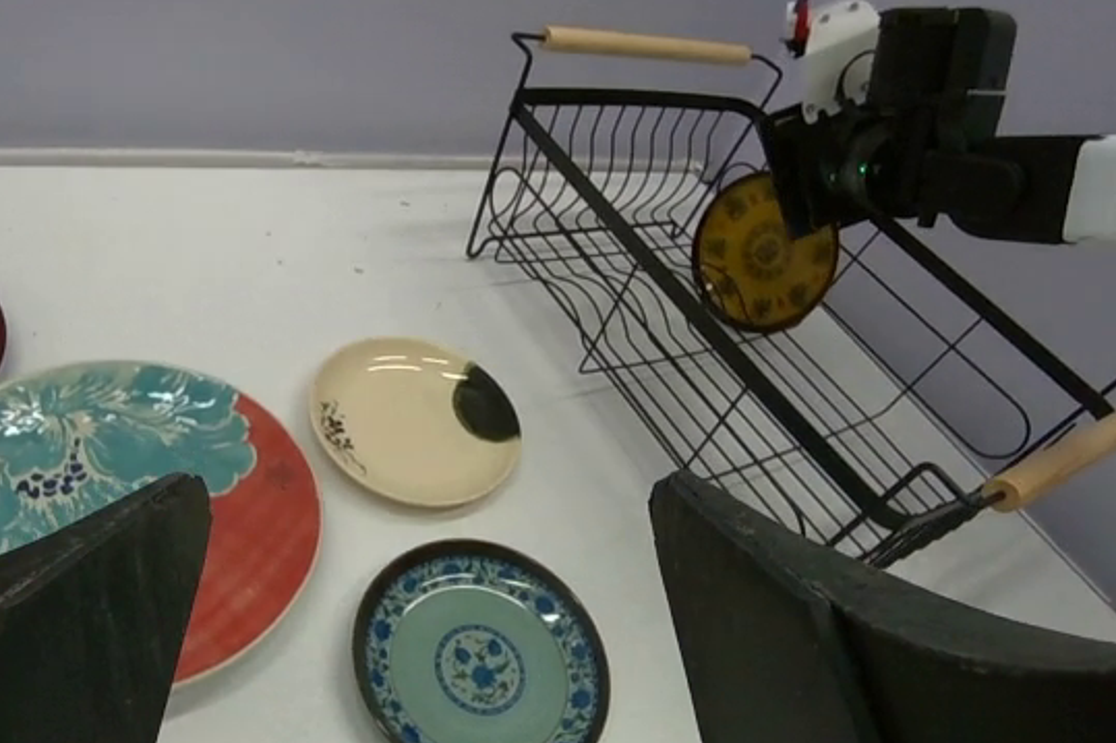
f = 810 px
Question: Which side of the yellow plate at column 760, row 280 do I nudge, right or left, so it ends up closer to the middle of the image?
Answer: right

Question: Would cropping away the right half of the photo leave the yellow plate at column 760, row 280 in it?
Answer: no

